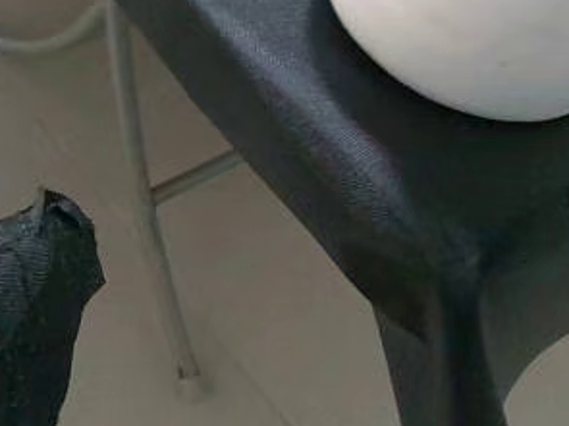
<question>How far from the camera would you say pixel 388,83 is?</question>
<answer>Pixel 388,83 sits about 14.3 cm away.</answer>
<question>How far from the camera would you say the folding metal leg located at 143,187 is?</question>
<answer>The folding metal leg located at 143,187 sits about 72.7 cm away.</answer>
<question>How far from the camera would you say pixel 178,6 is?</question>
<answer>Pixel 178,6 sits about 16.2 cm away.</answer>
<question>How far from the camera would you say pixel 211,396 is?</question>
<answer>Pixel 211,396 sits about 81.8 cm away.</answer>
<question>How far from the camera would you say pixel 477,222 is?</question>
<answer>Pixel 477,222 sits about 12.1 cm away.</answer>
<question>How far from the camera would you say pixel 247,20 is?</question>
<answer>Pixel 247,20 sits about 15.1 cm away.</answer>
